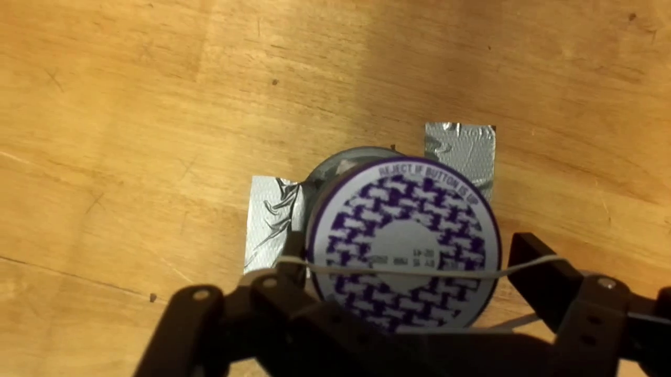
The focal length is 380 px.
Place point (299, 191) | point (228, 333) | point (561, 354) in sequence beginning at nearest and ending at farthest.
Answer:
point (561, 354) → point (228, 333) → point (299, 191)

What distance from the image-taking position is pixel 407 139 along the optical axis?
264 mm

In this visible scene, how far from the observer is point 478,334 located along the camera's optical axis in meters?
0.095

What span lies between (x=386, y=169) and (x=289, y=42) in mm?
169

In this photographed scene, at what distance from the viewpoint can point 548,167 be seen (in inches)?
10.38

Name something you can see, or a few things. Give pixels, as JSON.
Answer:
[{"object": "pale rubber band", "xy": [416, 274]}]

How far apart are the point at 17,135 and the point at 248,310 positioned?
25.8 centimetres

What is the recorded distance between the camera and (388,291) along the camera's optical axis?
13.0cm

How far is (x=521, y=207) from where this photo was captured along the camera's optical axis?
264mm

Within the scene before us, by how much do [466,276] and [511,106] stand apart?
6.98 inches

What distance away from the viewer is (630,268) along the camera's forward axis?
0.262m

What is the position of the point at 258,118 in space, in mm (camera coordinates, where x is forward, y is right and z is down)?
(264, -54, -50)

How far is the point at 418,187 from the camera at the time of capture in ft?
0.434

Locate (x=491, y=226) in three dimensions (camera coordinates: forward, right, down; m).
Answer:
(0.133, 0.054, 0.012)

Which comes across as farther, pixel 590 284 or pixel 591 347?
pixel 590 284

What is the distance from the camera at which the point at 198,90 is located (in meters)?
0.264

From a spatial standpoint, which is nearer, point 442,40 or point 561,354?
point 561,354
